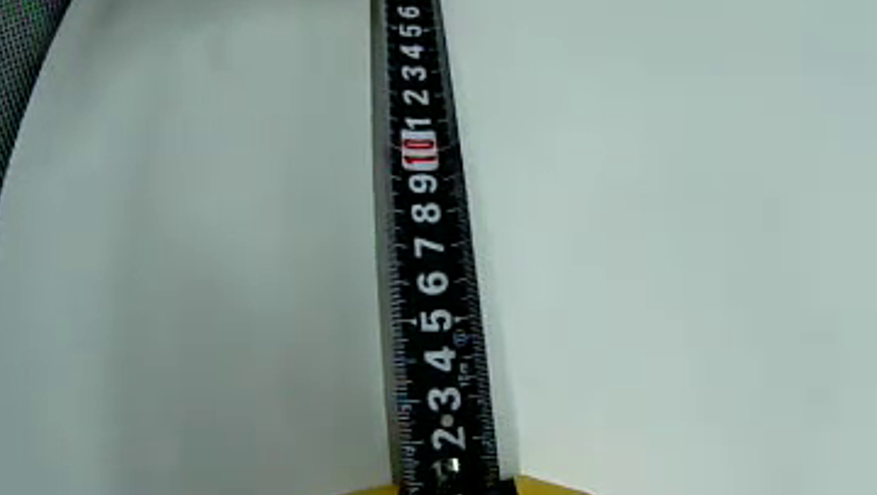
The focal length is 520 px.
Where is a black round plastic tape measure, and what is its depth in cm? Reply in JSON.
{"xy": [447, 459], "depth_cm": 10.7}
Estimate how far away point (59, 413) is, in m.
0.130
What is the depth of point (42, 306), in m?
0.143
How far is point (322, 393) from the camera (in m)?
0.134
